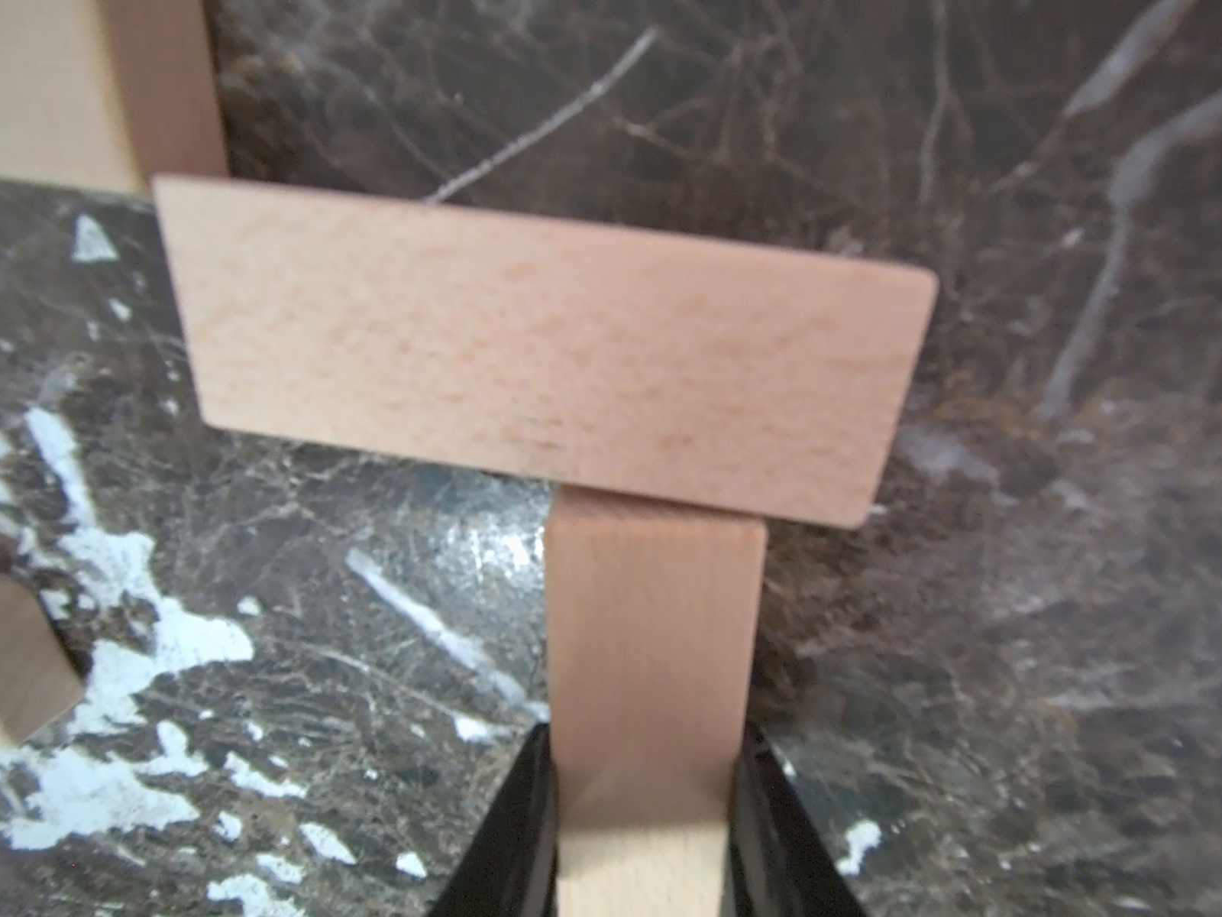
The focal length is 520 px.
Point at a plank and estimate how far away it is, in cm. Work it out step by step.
Pixel: (633, 361)
Endpoints: (177, 297), (903, 400)
Size in pixels = sqrt((903 - 177)^2 + (400 - 297)^2) = 733 px
Real size ≈ 8.9 cm
Distance = focal length * real size / size in pixels = 520 * 8.9 / 733 = 6.3 cm
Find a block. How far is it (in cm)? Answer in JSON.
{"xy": [654, 571], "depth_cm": 6.8}
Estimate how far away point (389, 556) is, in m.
0.092
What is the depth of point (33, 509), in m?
0.097
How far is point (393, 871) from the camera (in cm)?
12.7
